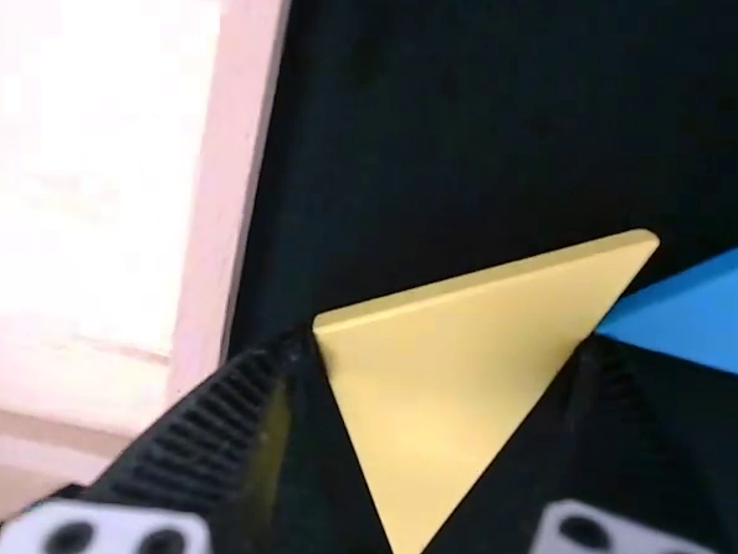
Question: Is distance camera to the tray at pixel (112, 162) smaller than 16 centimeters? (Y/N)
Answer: Y

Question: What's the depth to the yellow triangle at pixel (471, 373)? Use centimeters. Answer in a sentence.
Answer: It's roughly 11.8 centimeters from the lens.

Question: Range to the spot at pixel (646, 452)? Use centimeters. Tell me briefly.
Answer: 8.9 centimeters or so.

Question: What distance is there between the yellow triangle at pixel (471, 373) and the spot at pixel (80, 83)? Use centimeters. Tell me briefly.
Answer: 9.4 centimeters or so.

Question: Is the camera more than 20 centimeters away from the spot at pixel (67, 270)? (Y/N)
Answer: N

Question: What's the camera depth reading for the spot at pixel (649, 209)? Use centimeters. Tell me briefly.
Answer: Somewhere near 11.1 centimeters.

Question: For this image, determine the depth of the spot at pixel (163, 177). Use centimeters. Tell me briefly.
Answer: Roughly 10.9 centimeters.

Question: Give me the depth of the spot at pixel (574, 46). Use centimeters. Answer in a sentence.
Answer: The camera is 10.0 centimeters from the spot at pixel (574, 46).

